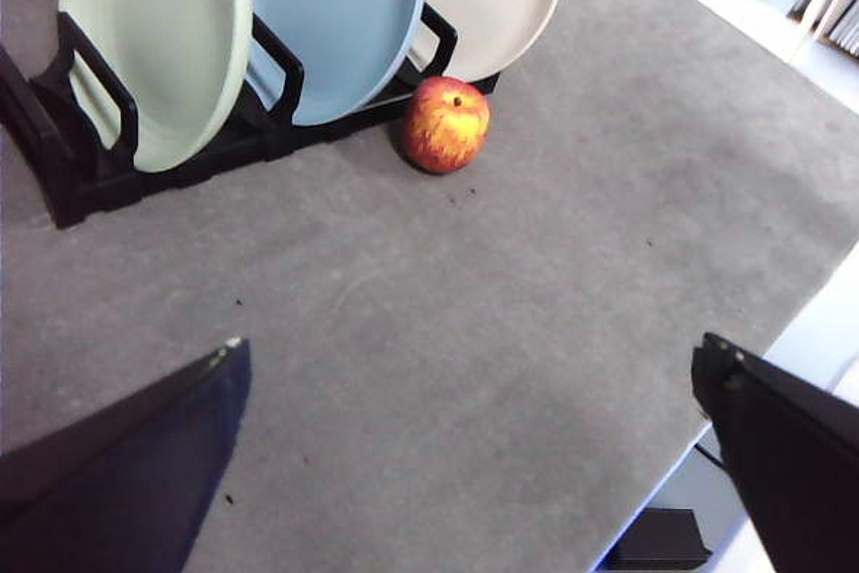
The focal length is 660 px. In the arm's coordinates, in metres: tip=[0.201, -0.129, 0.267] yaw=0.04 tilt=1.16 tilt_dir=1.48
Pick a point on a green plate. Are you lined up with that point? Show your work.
Green plate: pixel (153, 9)
Spot straight below the gripper: below the image
Gap right in the image ≈ -0.179 m
Gap up in the image ≈ 0.356 m
Image right, in the arm's axes = (cos(yaw), sin(yaw)) = (cos(0.04), sin(0.04)) = (0.999, 0.040)
Image up, in the arm's axes = (-sin(yaw), cos(yaw)) = (-0.040, 0.999)
Move = gap right · image right + gap up · image up = -0.179 · (0.999, 0.040) + 0.356 · (-0.040, 0.999) = (-0.193, 0.348) m
New position = tip + move = (0.201, -0.129) + (-0.193, 0.348) = (0.008, 0.219) m
Distance to move = √((-0.193)² + 0.348²) = 0.398 m
Lined up (within 0.02 m)? 0.398 ≥ 0.02, so no
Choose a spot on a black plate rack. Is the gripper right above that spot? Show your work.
Black plate rack: pixel (87, 173)
Spot straight below the gripper: below the image
Gap right in the image ≈ -0.191 m
Gap up in the image ≈ 0.260 m
Image right, in the arm's axes = (cos(yaw), sin(yaw)) = (cos(0.04), sin(0.04)) = (0.999, 0.040)
Image up, in the arm's axes = (-sin(yaw), cos(yaw)) = (-0.040, 0.999)
Move = gap right · image right + gap up · image up = -0.191 · (0.999, 0.040) + 0.260 · (-0.040, 0.999) = (-0.201, 0.252) m
New position = tip + move = (0.201, -0.129) + (-0.201, 0.252) = (0.000, 0.123) m
Distance to move = √((-0.201)² + 0.252²) = 0.322 m
Lined up (within 0.02 m)? 0.322 ≥ 0.02, so no
